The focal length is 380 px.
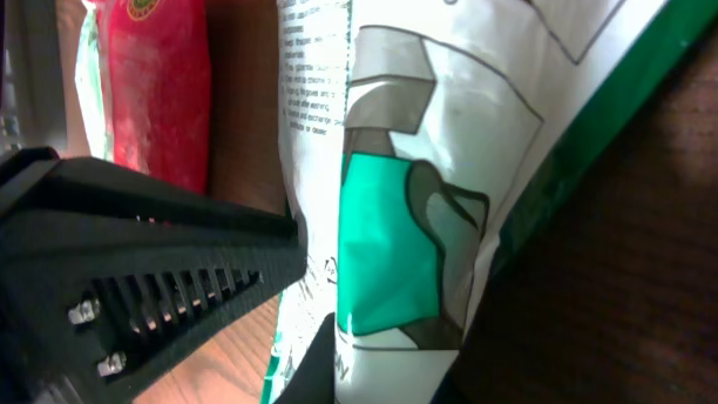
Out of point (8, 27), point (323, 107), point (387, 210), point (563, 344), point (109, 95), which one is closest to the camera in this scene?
point (387, 210)

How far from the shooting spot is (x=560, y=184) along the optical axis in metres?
0.069

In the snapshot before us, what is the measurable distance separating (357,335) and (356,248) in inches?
0.57

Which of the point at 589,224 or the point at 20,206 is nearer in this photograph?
the point at 589,224

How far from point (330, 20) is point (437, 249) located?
0.074 m

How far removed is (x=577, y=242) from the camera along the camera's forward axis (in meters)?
0.077

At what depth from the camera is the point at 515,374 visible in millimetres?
89

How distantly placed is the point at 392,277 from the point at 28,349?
0.094m

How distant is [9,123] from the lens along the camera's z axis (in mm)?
425

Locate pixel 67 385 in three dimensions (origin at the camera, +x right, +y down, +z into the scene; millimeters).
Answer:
(-78, 49, 100)

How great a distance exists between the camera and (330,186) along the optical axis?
0.363 feet

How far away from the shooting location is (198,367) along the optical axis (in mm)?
238

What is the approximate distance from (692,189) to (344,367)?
0.215 feet

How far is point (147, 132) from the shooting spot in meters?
0.170

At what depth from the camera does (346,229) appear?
6.3cm

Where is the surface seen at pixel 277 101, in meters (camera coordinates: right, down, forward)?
(-0.031, -0.038, 0.144)

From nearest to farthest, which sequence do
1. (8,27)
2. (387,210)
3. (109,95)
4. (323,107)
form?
(387,210), (323,107), (109,95), (8,27)

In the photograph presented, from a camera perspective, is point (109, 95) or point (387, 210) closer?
point (387, 210)

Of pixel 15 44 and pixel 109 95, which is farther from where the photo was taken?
pixel 15 44

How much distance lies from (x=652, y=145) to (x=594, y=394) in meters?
0.051

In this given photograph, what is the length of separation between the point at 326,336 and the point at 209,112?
0.456ft

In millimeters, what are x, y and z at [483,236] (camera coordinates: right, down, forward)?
(21, 6, 63)

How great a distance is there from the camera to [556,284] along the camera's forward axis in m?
0.081
